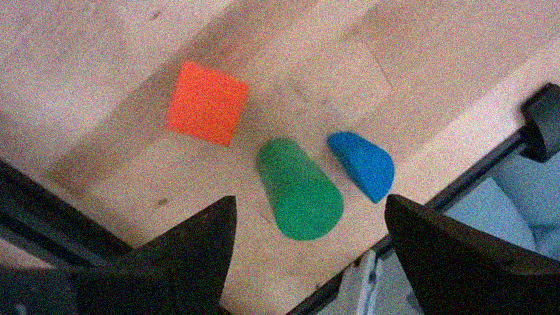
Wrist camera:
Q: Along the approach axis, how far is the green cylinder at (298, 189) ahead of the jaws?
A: It's 0.4 in.
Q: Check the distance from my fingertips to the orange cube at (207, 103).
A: Close to 2.4 in.
